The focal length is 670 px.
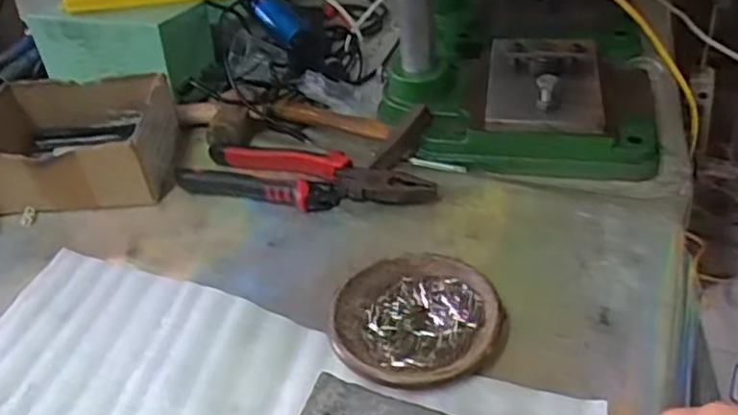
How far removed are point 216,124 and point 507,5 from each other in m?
0.364

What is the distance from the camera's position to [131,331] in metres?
0.479

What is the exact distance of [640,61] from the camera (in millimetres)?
698

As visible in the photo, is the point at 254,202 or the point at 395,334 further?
the point at 254,202

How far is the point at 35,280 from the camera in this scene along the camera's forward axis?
1.745 feet

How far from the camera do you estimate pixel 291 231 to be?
556 mm

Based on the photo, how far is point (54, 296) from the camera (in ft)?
1.695

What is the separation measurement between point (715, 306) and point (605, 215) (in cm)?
63.4

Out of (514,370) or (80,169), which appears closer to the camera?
(514,370)

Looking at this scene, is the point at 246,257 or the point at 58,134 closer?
the point at 246,257

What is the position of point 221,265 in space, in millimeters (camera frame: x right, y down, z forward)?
(-116, 46, 530)

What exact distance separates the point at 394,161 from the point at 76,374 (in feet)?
1.016

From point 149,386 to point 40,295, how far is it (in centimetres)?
14.2

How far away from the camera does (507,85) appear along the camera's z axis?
608 millimetres

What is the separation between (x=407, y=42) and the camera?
24.65 inches

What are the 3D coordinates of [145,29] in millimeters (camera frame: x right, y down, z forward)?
(-224, -179, 671)

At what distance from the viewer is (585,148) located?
578mm

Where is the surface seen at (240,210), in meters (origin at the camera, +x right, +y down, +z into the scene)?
(-0.111, 0.003, 0.579)

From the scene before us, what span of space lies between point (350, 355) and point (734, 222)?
3.406 feet

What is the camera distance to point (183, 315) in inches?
18.91

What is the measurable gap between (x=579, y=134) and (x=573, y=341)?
0.202 metres

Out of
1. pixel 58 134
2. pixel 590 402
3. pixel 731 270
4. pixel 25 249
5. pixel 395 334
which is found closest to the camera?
pixel 590 402

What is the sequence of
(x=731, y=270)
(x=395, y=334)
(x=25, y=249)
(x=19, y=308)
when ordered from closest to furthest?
(x=395, y=334) < (x=19, y=308) < (x=25, y=249) < (x=731, y=270)
